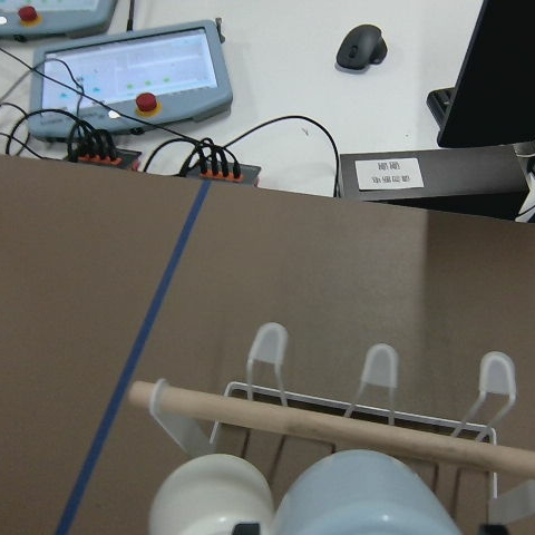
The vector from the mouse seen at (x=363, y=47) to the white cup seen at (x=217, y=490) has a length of 693 mm.
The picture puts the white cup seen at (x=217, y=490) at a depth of 251 mm.
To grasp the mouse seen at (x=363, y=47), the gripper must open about 76 mm.
